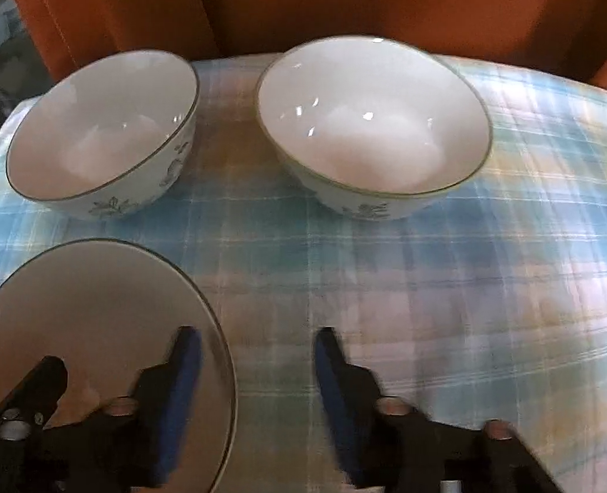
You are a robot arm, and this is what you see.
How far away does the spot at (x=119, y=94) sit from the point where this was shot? About 8.0 inches
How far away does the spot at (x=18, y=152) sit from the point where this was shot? About 6.5 inches
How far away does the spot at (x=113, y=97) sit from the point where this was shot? About 8.0 inches
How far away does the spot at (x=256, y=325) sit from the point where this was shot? About 7.4 inches
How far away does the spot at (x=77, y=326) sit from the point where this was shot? About 5.5 inches
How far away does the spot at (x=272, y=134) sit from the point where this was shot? About 6.4 inches
